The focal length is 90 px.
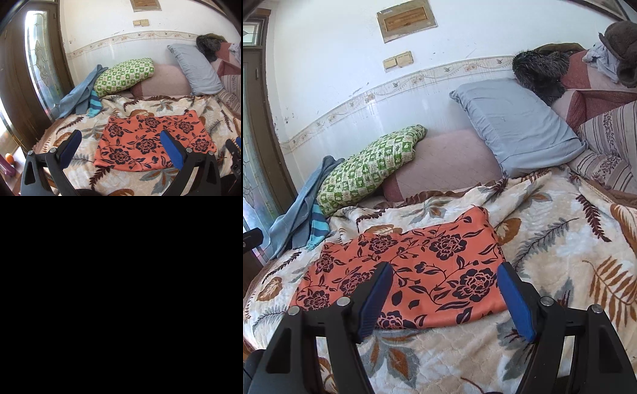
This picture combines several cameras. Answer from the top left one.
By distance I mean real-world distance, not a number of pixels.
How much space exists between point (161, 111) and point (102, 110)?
1.299 ft

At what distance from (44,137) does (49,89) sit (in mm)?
661

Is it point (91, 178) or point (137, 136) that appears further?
point (137, 136)

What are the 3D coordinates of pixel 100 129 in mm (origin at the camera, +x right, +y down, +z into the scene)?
(-104, 136, 471)

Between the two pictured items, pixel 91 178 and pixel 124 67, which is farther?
pixel 124 67

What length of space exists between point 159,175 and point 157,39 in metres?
1.109

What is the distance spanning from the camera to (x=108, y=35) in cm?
85.9

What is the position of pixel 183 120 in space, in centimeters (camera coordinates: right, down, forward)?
(31.0, 8.2, 36.9)

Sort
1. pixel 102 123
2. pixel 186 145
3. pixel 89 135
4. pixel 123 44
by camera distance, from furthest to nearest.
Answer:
pixel 123 44
pixel 102 123
pixel 89 135
pixel 186 145

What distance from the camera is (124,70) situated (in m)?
0.717

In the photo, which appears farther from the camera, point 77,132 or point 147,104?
point 147,104

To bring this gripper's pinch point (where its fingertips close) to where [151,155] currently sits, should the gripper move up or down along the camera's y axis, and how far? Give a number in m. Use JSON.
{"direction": "down", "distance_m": 0.138}

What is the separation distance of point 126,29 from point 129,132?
1031 mm

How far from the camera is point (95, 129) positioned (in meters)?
0.473

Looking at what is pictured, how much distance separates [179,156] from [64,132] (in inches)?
22.58

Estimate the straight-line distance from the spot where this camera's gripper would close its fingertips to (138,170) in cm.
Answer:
21.8

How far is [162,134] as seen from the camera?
0.102 meters

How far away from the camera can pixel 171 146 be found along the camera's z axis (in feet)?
0.257

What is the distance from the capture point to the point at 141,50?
87.0 cm

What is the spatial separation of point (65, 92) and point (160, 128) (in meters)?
1.204

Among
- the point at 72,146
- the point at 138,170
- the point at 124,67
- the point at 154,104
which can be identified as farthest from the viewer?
the point at 124,67

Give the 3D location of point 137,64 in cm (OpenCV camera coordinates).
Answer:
(14.4, -32.4, 69.8)

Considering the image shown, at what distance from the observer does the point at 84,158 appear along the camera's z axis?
31.3 cm

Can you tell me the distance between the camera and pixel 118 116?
0.544m

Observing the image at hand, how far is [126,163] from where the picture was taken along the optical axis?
26.4cm

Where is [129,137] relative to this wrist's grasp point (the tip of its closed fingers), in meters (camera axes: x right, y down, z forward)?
(0.037, 0.103, 0.225)

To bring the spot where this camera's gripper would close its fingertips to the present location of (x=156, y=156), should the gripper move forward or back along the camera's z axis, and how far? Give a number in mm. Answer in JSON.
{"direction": "forward", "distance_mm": 123}
